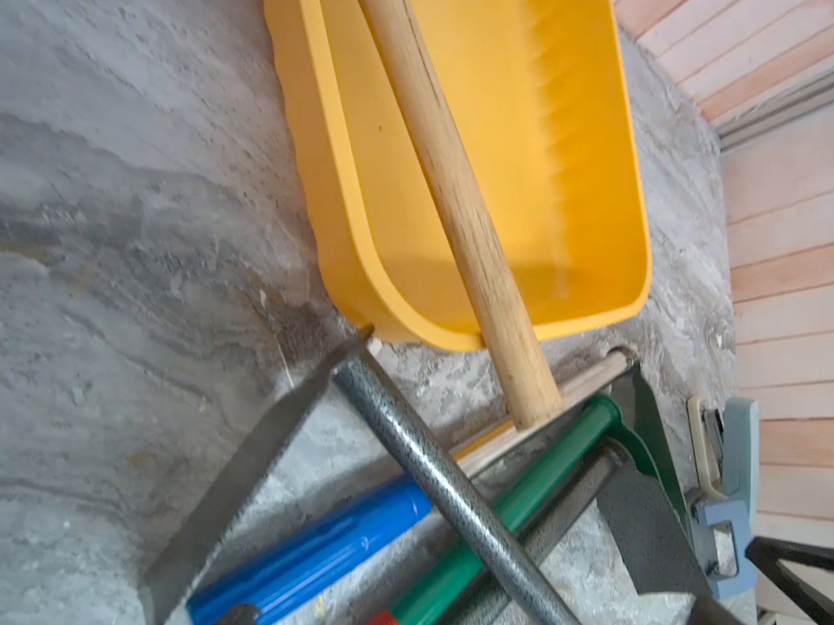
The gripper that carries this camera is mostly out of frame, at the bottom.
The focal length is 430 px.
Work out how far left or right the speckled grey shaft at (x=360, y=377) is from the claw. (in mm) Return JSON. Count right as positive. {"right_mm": -48}
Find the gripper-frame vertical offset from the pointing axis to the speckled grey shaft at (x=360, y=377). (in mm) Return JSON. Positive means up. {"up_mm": 2}
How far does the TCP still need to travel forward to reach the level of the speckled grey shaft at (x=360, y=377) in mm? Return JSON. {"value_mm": 103}
